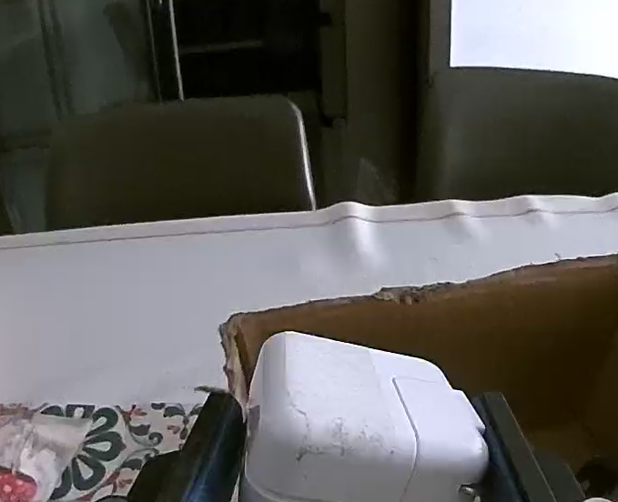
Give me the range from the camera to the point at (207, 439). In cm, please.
around 9.6 cm
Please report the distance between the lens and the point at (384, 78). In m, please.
around 1.616 m
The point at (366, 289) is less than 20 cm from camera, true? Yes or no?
no
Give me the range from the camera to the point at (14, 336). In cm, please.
around 49.7 cm
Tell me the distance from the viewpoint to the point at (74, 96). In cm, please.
around 151.2 cm
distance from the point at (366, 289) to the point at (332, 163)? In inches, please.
around 51.0 in
